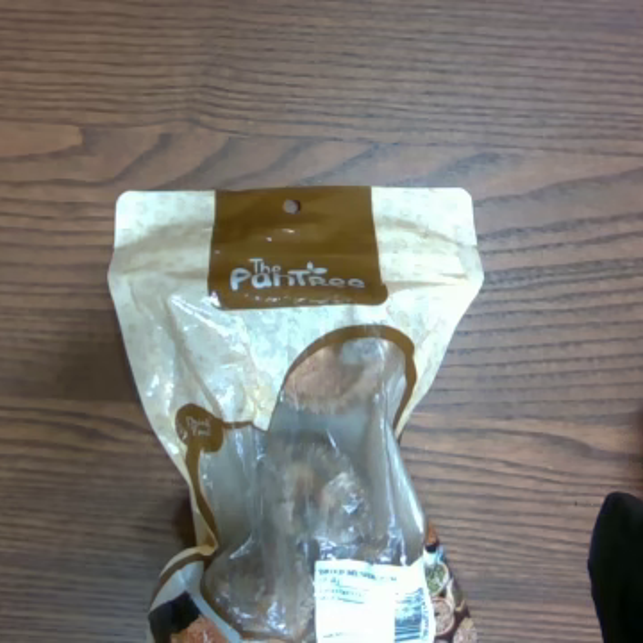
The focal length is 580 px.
Looking down the gripper's axis, the fingertips are behind the brown snack pouch at (295, 292) by 5.4 in.
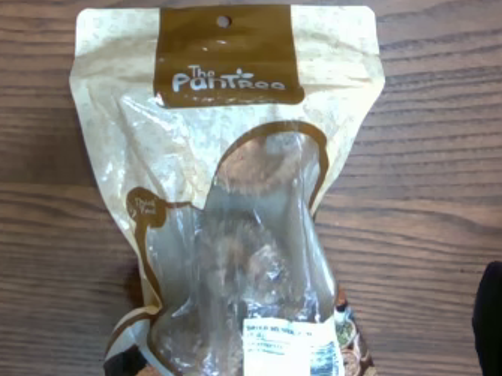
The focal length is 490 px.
Looking down the gripper's axis, the fingertips are behind the brown snack pouch by 5.4 in.
